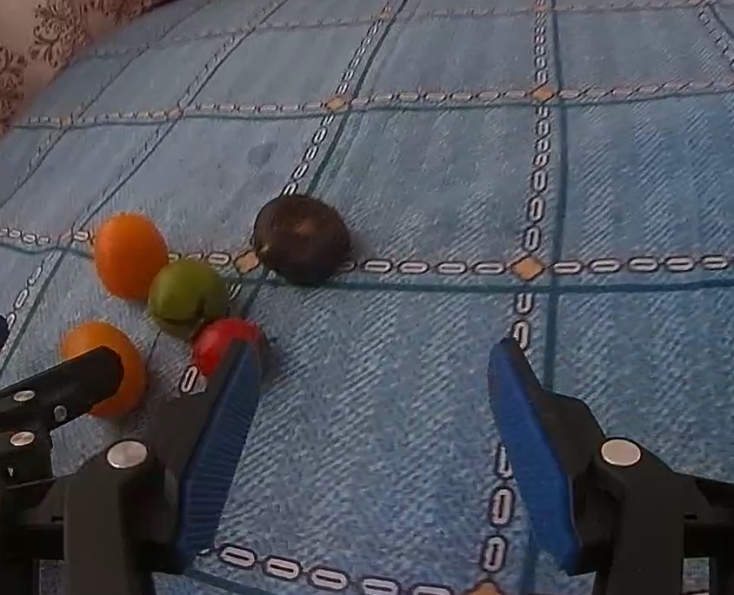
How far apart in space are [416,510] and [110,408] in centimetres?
12.1

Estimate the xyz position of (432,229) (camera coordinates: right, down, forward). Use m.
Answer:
(0.029, -0.030, 0.233)

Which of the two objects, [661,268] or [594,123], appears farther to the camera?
[594,123]

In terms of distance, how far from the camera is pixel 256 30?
413 millimetres

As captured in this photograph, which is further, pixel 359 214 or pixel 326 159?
pixel 326 159

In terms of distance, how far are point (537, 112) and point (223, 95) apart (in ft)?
0.712

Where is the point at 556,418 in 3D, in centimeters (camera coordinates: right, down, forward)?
(3.4, 2.2, 9.0)

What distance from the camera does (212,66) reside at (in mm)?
382

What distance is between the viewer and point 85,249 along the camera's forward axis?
10.68 inches

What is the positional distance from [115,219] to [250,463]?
0.432 ft

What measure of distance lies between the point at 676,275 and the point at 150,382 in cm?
21.9

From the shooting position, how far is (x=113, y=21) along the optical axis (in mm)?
605

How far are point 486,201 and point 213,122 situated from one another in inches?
7.75

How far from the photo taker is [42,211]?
0.312 meters

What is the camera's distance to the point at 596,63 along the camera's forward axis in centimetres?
28.2

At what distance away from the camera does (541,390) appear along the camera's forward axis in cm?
9.9

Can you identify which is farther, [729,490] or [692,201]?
[692,201]

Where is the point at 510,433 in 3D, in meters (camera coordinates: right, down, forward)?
(0.028, 0.028, 0.103)

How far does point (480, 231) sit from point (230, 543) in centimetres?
15.9

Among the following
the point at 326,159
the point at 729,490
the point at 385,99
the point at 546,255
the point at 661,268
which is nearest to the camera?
the point at 729,490

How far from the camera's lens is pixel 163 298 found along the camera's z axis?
20.9 cm

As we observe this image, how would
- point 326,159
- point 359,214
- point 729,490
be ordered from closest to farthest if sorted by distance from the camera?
point 729,490
point 359,214
point 326,159

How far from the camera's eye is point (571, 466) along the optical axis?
78mm
